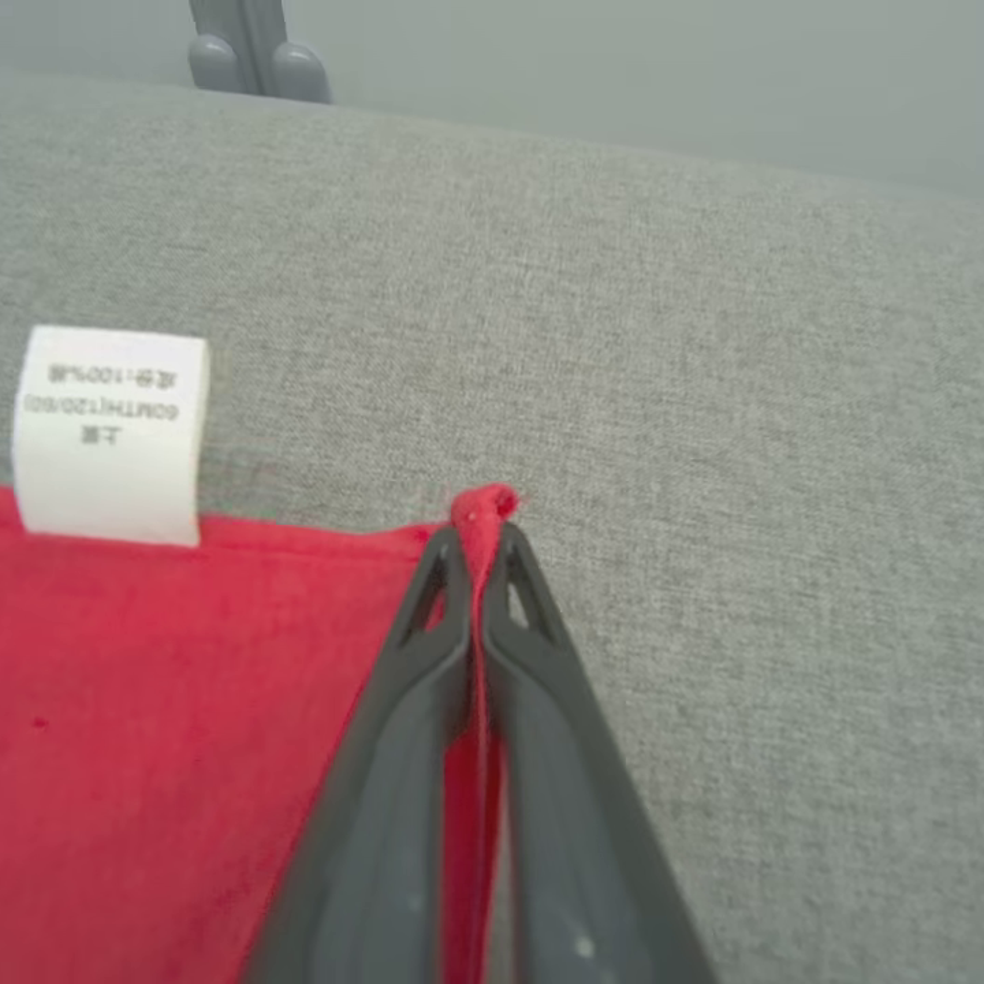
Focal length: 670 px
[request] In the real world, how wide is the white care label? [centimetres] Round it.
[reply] 3
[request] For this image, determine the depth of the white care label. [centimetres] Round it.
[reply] 10
